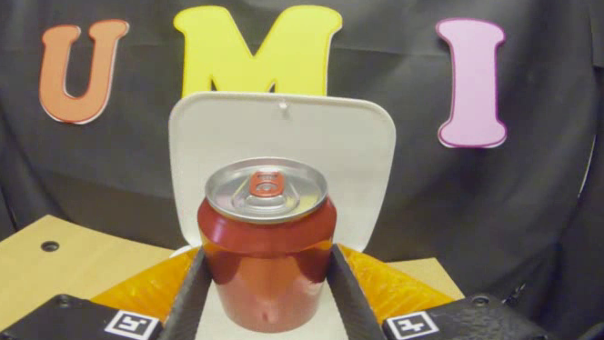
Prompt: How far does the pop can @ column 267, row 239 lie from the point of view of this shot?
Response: 10.7 centimetres.

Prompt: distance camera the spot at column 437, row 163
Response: 58.0 centimetres.

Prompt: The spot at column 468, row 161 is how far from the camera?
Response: 57.4 centimetres.

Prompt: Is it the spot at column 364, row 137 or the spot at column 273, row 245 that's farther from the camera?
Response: The spot at column 364, row 137.

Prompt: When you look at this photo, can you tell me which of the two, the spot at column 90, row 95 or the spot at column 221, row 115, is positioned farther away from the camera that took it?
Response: The spot at column 90, row 95.

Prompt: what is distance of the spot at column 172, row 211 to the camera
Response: 64.2 centimetres.

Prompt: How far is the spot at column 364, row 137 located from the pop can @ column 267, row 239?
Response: 15.6 centimetres.

